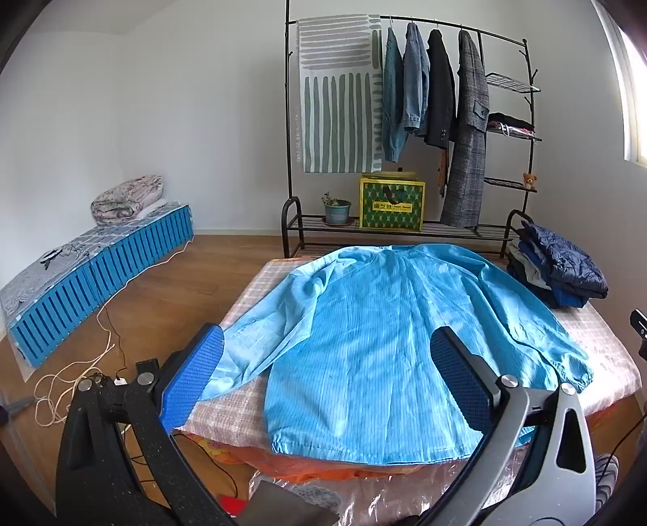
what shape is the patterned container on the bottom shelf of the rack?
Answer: It's boxy, with a rectangular front.
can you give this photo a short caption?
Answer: A blue shirt is spread out in front of two robot grippers in a room with a clothes rack.
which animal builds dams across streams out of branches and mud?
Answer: a beaver
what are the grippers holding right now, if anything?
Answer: nothing, they look empty
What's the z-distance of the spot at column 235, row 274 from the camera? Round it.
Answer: around 143 cm
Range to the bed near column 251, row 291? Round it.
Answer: around 73 cm
